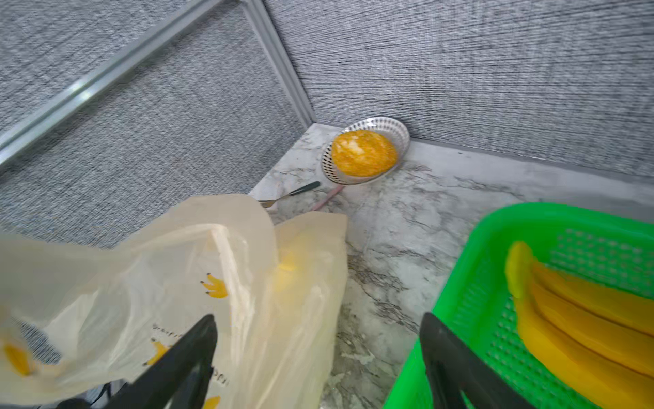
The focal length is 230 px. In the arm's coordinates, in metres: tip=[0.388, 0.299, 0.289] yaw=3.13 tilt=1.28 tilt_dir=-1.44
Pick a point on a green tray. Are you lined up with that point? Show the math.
Green tray: pixel (571, 233)
Spot straight below the gripper: (395, 390)
Error right in the image ≈ 0.204 m
Error up in the image ≈ 0.116 m
Image right, in the arm's axes = (cos(yaw), sin(yaw)) = (cos(3.13), sin(3.13)) = (-1.000, 0.012)
Image up, in the arm's axes = (-sin(yaw), cos(yaw)) = (-0.012, -1.000)
Move = error right × image right + error up × image up = 0.204 × (-1.000, 0.012) + 0.116 × (-0.012, -1.000) = (-0.205, -0.114) m
New position = tip + move = (0.388, 0.299) + (-0.205, -0.114) = (0.183, 0.185) m
Distance to move = √((-0.205)² + (-0.114)²) = 0.235 m
Lined up (within 0.02 m)? 0.235 ≥ 0.02, so no
